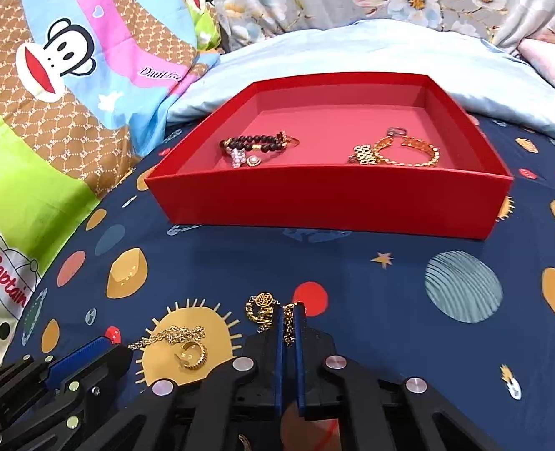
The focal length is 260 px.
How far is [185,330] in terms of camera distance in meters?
0.136

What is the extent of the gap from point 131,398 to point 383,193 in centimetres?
18.6

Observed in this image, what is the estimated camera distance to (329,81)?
298mm

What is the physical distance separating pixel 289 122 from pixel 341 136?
8.1 cm

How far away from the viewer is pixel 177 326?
0.457ft

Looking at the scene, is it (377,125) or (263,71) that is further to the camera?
(263,71)

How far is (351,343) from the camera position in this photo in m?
0.111

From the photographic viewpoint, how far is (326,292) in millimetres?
133

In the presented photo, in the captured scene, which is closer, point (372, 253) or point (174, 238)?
point (372, 253)

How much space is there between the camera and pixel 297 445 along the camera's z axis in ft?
0.267

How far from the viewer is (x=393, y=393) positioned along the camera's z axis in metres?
0.062

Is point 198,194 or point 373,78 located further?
point 373,78

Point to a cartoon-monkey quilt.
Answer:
(50,93)

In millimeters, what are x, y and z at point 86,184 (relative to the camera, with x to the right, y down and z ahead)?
(-272, -65, 291)

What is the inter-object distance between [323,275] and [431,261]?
0.210 ft

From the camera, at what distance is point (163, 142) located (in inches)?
15.71

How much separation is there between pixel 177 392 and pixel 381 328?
96mm

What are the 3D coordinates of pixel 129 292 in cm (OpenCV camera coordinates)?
(-11.2, 4.7, 16.7)
